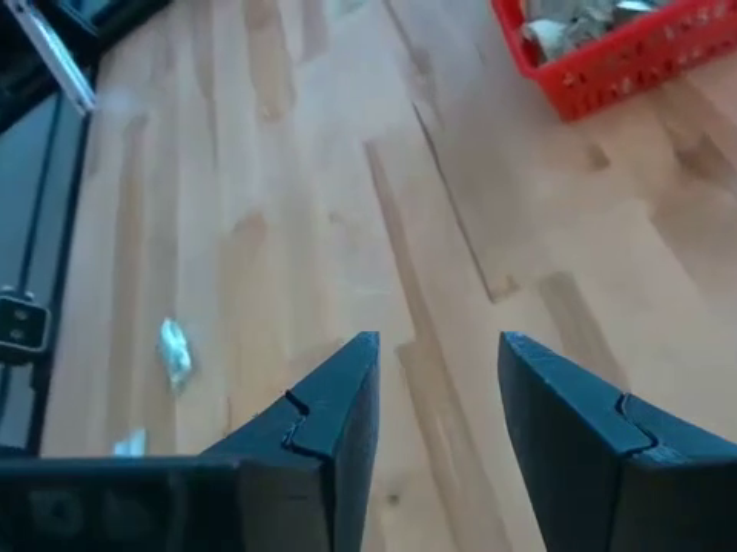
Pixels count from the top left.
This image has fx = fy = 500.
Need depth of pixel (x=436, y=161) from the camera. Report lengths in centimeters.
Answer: around 31.4 cm
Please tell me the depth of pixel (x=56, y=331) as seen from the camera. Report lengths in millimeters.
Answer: around 452 mm
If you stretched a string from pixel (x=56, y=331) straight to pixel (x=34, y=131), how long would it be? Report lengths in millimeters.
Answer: around 400 mm
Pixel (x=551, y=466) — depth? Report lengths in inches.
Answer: around 3.1 in
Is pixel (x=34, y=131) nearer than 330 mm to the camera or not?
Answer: no
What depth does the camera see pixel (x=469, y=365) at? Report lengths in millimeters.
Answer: around 249 mm
